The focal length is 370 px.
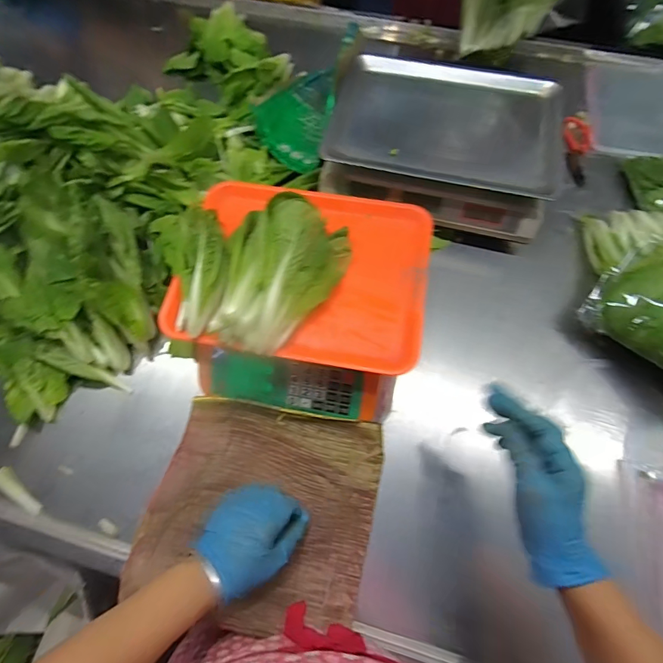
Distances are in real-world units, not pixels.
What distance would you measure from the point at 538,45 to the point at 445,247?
55.0 cm

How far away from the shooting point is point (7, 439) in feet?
1.663

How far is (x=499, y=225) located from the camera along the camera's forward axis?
554 millimetres

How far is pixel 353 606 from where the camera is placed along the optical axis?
1.363 ft

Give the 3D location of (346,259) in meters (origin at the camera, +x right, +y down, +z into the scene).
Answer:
(0.019, -0.089, 0.462)

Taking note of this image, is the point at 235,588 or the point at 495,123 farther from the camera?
the point at 495,123

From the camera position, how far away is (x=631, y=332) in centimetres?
48.5

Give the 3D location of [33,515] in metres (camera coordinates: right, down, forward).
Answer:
(-0.374, 0.231, 0.471)

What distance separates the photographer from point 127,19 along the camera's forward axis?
108.2 cm

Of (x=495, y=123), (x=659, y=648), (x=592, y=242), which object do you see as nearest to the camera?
(x=659, y=648)

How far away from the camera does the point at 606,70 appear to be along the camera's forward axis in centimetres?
75.0

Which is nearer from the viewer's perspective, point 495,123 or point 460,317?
point 460,317

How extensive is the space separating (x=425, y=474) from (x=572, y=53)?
88.1 centimetres

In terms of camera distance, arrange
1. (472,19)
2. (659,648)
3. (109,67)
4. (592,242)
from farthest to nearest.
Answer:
1. (109,67)
2. (472,19)
3. (592,242)
4. (659,648)

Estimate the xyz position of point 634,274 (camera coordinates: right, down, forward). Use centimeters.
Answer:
(40.9, -7.7, 50.5)

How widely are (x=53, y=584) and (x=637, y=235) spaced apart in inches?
44.36

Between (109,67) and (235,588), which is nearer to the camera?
(235,588)

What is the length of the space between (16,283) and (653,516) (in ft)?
2.811

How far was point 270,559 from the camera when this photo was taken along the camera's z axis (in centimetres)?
38.7

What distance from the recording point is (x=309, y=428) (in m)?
0.485

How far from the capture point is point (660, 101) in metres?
0.707

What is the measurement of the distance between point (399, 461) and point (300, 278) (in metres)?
0.406

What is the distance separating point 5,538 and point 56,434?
1.105 ft
